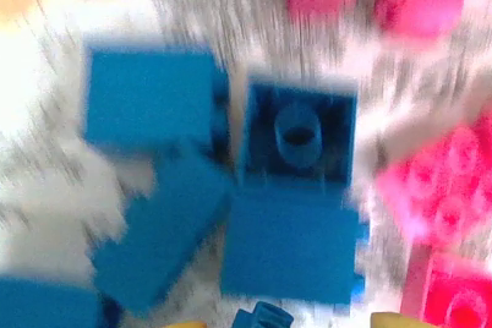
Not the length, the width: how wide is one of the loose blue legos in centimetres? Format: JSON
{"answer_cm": 3.8}
